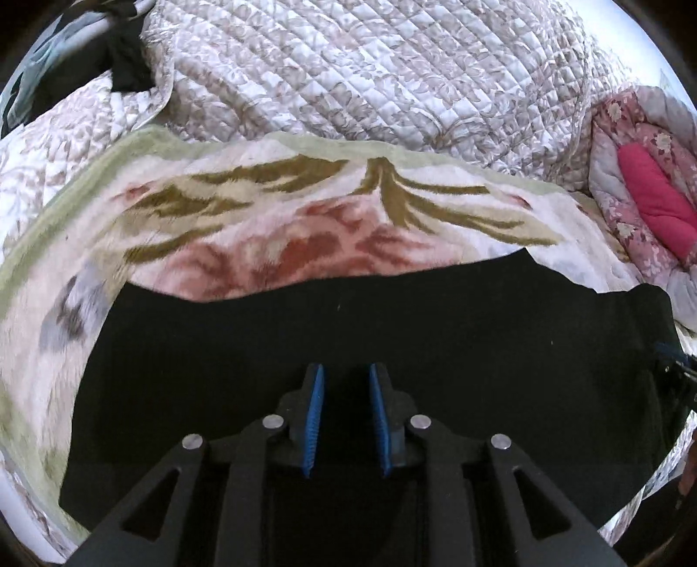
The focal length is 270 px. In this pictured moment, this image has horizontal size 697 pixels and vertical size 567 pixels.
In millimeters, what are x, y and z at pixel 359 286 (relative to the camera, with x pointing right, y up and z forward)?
(9, 8, 161)

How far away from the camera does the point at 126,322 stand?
12.6cm

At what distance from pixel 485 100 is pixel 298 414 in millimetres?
489

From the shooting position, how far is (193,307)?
5.99 inches

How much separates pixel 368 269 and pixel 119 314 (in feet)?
0.573

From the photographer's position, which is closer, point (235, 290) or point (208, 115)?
point (235, 290)

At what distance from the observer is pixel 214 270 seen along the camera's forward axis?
19.0 cm

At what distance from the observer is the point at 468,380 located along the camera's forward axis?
0.128 m

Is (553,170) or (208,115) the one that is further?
(553,170)

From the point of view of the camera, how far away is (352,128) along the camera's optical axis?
0.359m

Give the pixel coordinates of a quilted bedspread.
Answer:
(370,66)

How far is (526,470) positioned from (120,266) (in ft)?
0.796

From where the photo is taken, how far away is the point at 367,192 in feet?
0.870

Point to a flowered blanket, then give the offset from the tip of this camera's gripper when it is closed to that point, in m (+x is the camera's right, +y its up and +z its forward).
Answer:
(270, 218), offset (-0.068, 0.110, 0.104)

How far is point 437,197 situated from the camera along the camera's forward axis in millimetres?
281

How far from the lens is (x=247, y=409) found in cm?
11.4

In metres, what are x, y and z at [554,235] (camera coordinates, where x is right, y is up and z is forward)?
(0.255, 0.078, 0.245)

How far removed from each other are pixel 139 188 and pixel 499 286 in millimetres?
366

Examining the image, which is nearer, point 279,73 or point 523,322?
point 523,322
